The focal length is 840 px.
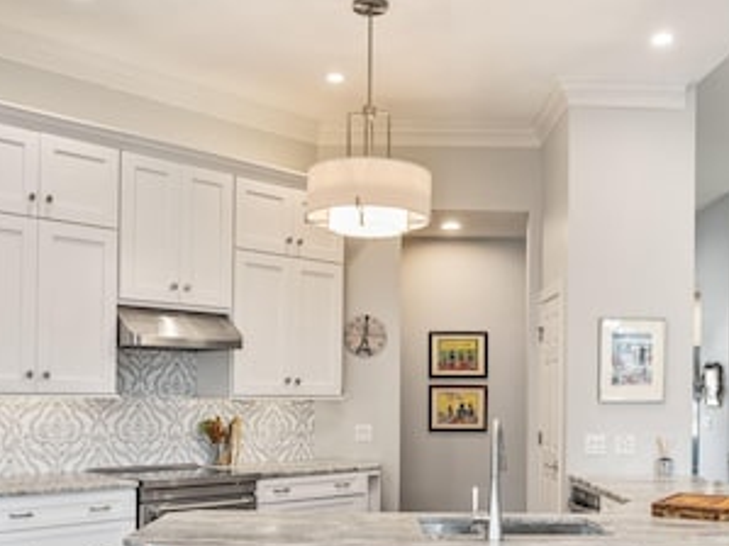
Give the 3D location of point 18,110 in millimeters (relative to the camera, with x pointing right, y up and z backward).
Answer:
(-1788, 823, -4461)

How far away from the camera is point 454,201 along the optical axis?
6132 millimetres

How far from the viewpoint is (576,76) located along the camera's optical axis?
5096mm

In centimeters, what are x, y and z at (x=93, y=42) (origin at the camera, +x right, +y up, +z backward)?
(-153, 129, -493)

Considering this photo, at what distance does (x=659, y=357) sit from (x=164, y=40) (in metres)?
3.39

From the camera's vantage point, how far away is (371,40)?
4738 millimetres

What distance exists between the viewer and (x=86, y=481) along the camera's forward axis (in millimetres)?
4370

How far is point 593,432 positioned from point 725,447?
4.78 m

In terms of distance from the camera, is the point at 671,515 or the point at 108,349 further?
the point at 108,349

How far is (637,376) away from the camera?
4.94m

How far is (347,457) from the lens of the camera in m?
6.05

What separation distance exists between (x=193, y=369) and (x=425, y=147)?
2.31 m

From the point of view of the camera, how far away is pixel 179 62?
17.1ft

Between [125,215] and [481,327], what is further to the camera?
[481,327]

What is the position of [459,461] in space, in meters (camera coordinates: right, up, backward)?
(0.85, -1.70, -7.35)

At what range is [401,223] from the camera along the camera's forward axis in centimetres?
422

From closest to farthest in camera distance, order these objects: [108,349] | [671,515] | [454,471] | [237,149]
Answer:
[671,515]
[108,349]
[237,149]
[454,471]

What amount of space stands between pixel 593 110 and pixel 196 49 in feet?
7.82

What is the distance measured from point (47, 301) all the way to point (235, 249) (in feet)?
4.22

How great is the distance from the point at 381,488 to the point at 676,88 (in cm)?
327

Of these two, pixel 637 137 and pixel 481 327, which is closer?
pixel 637 137

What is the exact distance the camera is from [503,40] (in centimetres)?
469

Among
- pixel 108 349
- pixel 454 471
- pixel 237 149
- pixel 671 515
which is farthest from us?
pixel 454 471
